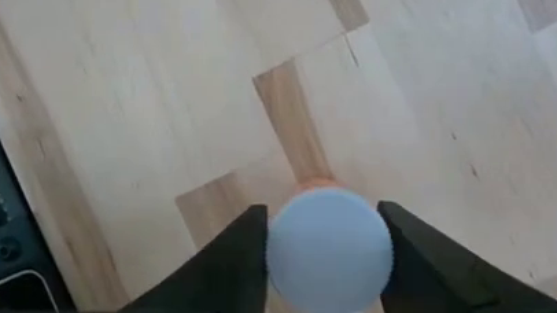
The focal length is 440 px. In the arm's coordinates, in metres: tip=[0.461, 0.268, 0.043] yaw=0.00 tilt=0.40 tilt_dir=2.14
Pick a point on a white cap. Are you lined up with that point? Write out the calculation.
White cap: pixel (328, 251)
Spot straight below the gripper: (315, 223)
Offset right in the image ~ 0.006 m
Offset up in the image ~ -0.002 m
Image right, in the arm's axes = (cos(yaw), sin(yaw)) = (cos(0.00), sin(0.00)) = (1.000, 0.000)
Image up, in the arm's axes = (-sin(yaw), cos(yaw)) = (0.000, 1.000)
Move = offset right * image right + offset up * image up = 0.006 * (1.000, 0.000) + (-0.002) * (0.000, 1.000) = (0.006, -0.002) m
Goal = tip + move = (0.461, 0.268) + (0.006, -0.002) = (0.467, 0.266) m
Length of the move = sqrt(0.006**2 + (-0.002)**2) = 0.006 m
Lined up (within 0.02 m)? 0.006 < 0.02, so yes
